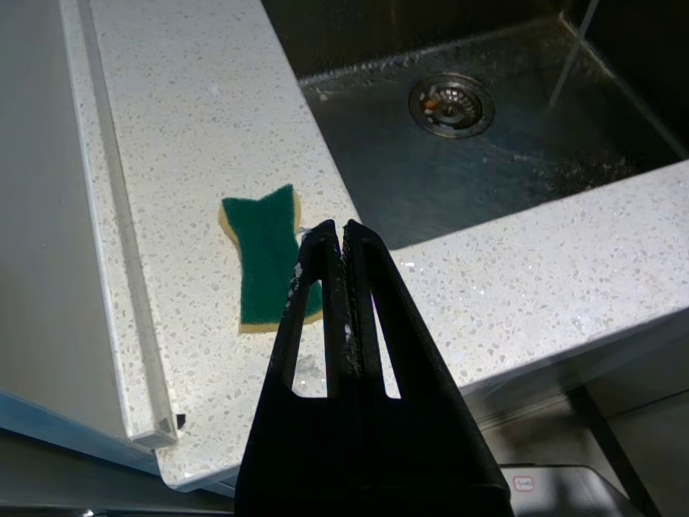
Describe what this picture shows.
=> A black gripper reaches over a speckled white countertop where a green and yellow sponge lies beside a dark, wet sink.
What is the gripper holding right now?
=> Nothing, its jaws look empty.
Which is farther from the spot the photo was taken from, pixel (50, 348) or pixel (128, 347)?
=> Pixel (128, 347)
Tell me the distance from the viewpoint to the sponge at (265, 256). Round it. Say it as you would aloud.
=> Thirty-three centimetres
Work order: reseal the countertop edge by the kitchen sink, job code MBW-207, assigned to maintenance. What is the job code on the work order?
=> MBW-207
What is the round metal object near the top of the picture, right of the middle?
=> It is a sink drain with a strainer.
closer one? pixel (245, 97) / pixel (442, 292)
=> Pixel (442, 292)
